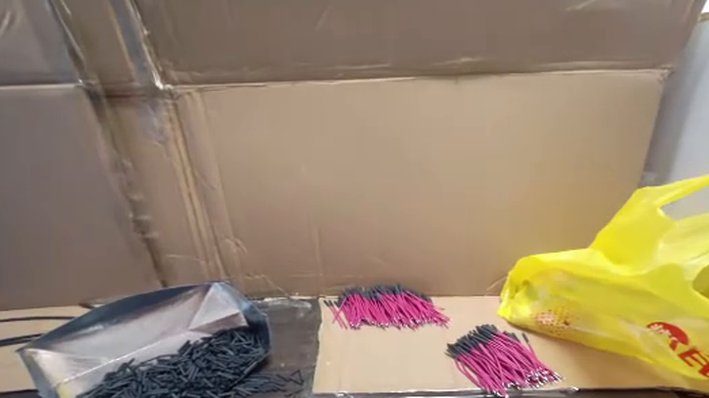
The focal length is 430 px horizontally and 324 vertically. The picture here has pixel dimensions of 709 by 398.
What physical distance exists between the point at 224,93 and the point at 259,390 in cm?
45.5

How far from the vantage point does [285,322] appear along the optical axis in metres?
0.592

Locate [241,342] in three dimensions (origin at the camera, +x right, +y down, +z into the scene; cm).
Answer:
(-13.5, 22.8, 50.1)

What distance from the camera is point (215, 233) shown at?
61.5cm

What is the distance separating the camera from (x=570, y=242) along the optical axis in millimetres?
582

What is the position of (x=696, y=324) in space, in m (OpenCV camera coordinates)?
(0.290, 0.141, 0.336)

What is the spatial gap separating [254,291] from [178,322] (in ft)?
0.472

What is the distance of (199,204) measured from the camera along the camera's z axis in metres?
0.598

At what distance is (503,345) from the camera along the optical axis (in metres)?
0.447

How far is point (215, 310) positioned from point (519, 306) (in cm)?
38.8

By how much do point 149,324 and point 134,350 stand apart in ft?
0.126

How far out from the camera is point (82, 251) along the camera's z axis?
1.998ft

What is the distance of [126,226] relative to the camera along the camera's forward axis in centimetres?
59.1

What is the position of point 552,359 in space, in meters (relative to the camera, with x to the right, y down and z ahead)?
(0.229, 0.245, 0.462)

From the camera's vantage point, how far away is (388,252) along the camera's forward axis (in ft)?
1.973

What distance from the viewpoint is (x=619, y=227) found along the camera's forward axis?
432mm
